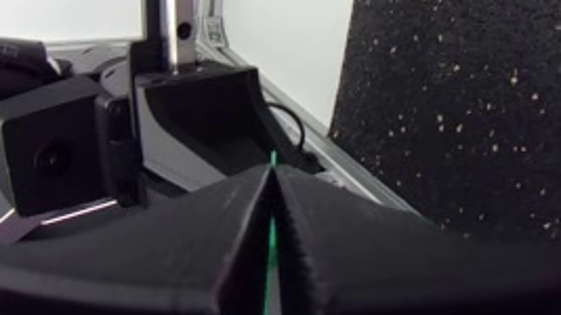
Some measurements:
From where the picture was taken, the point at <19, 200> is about 175 mm away.
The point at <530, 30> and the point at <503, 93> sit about 55 mm from each other.
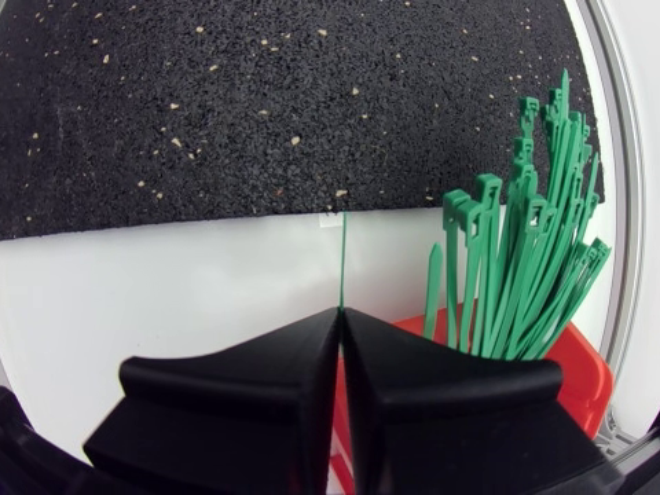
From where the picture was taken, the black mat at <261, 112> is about 152 mm away.
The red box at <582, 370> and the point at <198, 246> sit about 228 mm from each other.
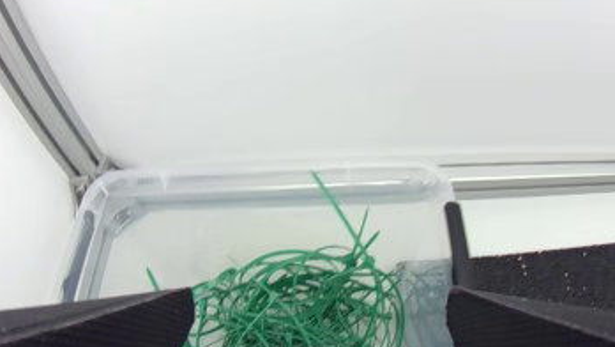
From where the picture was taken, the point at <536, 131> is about 419 mm away.
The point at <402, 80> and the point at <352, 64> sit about 53 mm from each other.
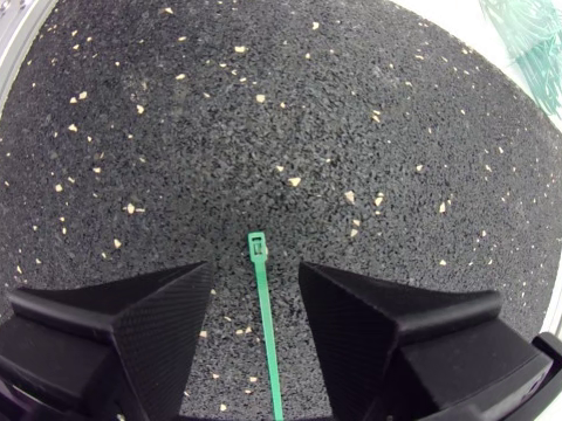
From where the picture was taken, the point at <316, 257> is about 142 mm away.
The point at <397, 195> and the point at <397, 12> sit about 146 mm from each other.
